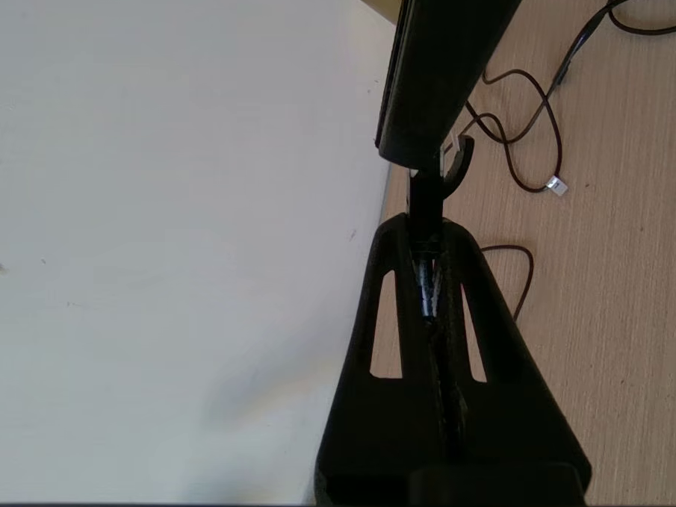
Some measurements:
### Estimate the real-world distance between the spot at 491,226 and the spot at 120,82. Give it in millimetres.
about 347 millimeters

### I'd like the distance from the camera to the spot at 128,427. Give it in millimetres.
about 408 millimeters

### Distance from the spot at 571,188 to the spot at 128,427? Give it in millimetres.
about 420 millimeters

### Along the camera's optical axis, how much farther is the spot at 267,232 than the spot at 571,188? Give it in millimetres.
about 79 millimeters

